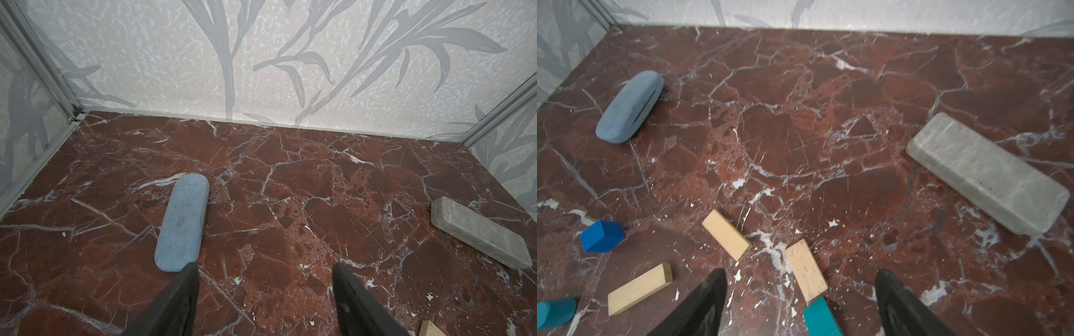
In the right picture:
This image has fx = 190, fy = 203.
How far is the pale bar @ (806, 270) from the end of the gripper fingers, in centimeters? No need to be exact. 15 cm
